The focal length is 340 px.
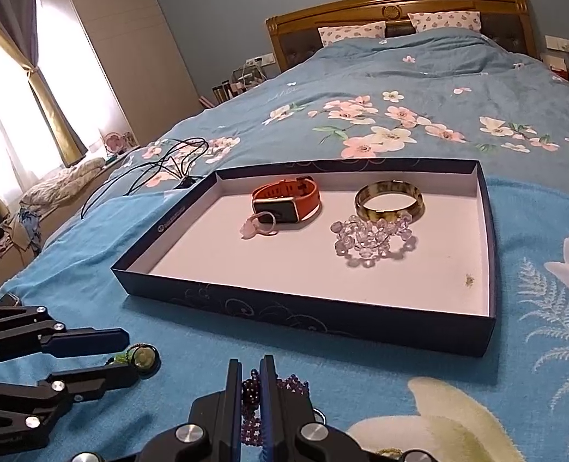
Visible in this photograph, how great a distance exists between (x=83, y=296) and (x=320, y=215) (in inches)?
10.34

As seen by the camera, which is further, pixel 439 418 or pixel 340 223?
pixel 340 223

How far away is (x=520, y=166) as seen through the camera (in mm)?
440

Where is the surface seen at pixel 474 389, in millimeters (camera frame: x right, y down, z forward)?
(101, 75, 137)

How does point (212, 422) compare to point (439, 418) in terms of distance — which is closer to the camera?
point (212, 422)

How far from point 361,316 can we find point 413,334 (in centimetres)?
3.0

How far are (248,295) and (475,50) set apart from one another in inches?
70.31

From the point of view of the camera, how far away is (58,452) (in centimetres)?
15.1

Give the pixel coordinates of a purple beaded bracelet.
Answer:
[252,395]

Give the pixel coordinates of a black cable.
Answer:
(159,166)

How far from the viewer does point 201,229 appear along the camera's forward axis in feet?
1.159

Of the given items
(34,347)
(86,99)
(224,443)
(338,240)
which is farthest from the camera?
(86,99)

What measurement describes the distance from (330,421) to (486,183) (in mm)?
258

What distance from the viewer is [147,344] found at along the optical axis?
0.745ft

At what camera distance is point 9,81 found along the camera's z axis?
66.84 inches

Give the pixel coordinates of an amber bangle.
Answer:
[389, 199]

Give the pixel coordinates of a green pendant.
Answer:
[144,358]

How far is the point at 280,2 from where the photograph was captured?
205.8cm

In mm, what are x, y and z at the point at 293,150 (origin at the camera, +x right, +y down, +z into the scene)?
(18, -149, 608)

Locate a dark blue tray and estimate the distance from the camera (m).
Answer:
[301, 308], 0.189 m

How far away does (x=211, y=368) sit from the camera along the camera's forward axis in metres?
0.194

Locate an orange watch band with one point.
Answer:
(287, 196)

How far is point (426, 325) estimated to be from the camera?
15.5 cm
